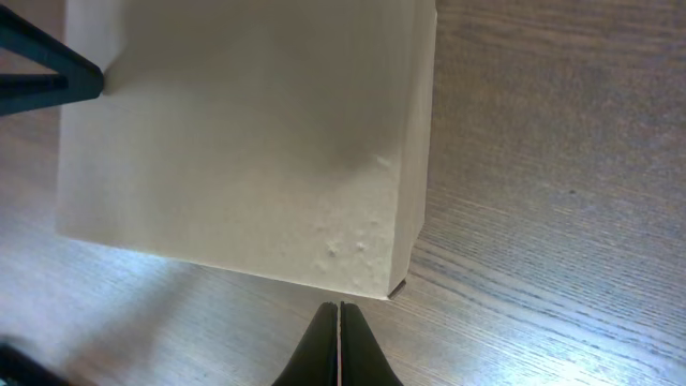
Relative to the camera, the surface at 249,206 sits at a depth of 15.0 centimeters.
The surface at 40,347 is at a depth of 44.6 centimeters.
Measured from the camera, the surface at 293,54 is 14.0 centimeters away.
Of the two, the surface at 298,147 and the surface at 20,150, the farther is the surface at 20,150.
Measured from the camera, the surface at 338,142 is 13.4 centimeters away.
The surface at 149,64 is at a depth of 17.4 centimeters.
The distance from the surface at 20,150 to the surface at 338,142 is 44.7 centimeters.
